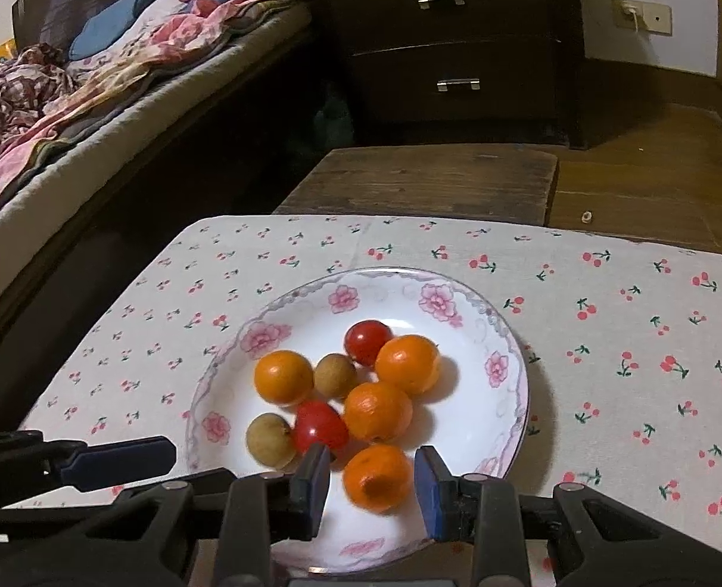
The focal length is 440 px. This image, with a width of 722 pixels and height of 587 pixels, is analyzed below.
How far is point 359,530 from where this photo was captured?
19.0cm

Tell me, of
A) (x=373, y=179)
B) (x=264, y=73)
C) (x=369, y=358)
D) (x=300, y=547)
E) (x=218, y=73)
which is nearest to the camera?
(x=300, y=547)

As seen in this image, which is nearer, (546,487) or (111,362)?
(546,487)

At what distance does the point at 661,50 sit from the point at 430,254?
1.24 meters

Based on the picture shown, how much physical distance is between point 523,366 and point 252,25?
79.8 cm

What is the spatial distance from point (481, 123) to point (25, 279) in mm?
936

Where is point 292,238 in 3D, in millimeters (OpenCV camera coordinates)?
(-62, -51, 402)

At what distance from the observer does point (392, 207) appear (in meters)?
0.42

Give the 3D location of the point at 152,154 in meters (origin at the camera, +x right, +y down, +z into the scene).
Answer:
(-0.281, -0.197, 0.538)

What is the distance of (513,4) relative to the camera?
0.72 metres

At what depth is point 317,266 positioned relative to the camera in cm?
36.7

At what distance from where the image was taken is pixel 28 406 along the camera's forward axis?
0.36m

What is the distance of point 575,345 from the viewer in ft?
0.80

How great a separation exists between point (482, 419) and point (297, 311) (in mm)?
140

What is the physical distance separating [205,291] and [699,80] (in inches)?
55.99

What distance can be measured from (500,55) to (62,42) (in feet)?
4.64

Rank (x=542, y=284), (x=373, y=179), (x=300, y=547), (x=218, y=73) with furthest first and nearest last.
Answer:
(x=218, y=73) → (x=373, y=179) → (x=542, y=284) → (x=300, y=547)

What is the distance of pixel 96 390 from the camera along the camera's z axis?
1.076 feet

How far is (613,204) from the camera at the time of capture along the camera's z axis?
761 mm

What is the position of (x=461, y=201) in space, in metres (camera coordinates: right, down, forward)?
(0.092, -0.087, 0.401)

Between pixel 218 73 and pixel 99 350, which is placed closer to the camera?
pixel 99 350

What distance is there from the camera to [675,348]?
0.22m

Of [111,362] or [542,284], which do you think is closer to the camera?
[542,284]
